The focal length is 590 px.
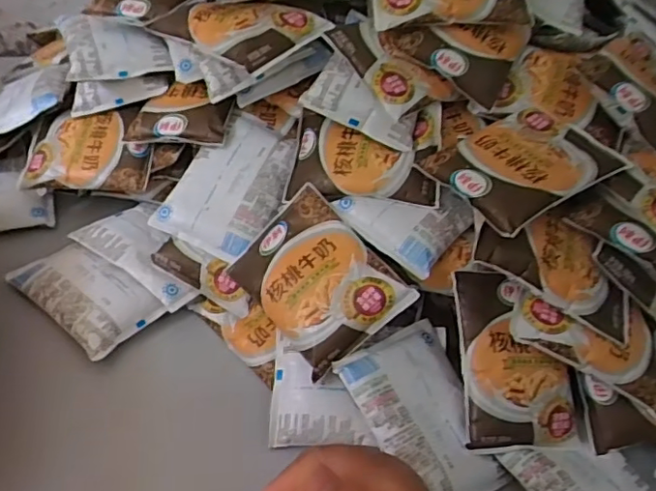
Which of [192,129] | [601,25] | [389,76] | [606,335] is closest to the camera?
[606,335]

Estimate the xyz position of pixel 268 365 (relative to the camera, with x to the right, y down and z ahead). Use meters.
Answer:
(-0.046, 0.094, 0.459)

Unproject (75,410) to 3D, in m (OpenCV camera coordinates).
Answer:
(-0.184, 0.121, 0.430)

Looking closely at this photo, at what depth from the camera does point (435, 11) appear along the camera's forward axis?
47.6cm

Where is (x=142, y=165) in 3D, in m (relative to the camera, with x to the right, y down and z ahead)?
(-0.170, -0.073, 0.538)

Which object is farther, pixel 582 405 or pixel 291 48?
pixel 291 48

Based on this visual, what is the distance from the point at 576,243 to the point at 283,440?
26.1 centimetres

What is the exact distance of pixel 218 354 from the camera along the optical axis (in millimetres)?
470

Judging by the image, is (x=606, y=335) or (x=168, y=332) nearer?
(x=606, y=335)

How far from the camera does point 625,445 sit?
0.434 metres

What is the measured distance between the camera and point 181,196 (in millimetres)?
504

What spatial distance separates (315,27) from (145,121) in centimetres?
17.4

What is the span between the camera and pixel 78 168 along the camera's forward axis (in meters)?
0.538

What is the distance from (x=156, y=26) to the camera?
0.505 m

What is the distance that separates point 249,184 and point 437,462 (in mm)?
265

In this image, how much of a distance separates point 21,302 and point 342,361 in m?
0.276

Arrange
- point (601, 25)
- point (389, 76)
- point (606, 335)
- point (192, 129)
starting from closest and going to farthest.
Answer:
point (606, 335) → point (389, 76) → point (192, 129) → point (601, 25)

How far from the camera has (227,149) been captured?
0.513 m

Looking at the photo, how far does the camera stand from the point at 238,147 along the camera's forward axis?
51.2cm

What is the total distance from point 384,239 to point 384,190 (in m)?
0.038

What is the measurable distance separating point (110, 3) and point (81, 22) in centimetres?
4.4

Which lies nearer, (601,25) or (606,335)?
(606,335)

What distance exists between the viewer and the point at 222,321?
49.0 centimetres
